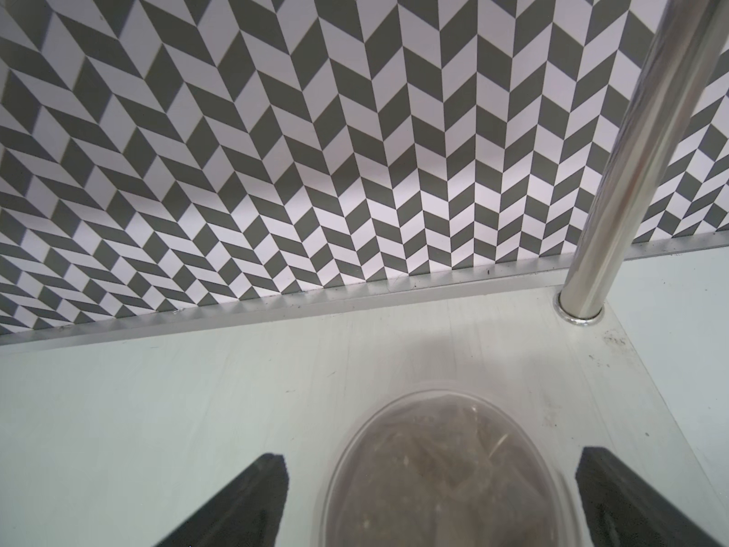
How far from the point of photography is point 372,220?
280 millimetres

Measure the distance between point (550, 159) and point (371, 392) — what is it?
22.0 cm

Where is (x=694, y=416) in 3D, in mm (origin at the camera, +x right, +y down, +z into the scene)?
(230, 93, 175)

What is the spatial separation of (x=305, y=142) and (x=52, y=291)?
0.308 m

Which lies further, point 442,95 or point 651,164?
point 442,95

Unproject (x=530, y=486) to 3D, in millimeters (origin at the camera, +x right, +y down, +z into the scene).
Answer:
(76, 91, 126)

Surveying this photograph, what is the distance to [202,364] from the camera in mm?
217

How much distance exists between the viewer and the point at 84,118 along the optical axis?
0.241 metres

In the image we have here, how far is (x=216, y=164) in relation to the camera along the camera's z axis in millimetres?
255

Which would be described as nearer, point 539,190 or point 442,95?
point 442,95

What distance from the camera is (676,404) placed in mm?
183

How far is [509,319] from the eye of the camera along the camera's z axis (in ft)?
0.622

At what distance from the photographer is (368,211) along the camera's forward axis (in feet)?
0.898

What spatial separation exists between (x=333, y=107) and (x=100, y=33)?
0.432 ft

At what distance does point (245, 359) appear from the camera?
21.2cm

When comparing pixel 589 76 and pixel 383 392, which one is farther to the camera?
pixel 589 76

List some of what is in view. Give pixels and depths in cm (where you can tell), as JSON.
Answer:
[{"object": "clear lidded tub", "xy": [445, 482]}, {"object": "chrome shelf leg", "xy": [625, 156], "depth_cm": 11.5}]

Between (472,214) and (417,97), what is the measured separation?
4.13 inches
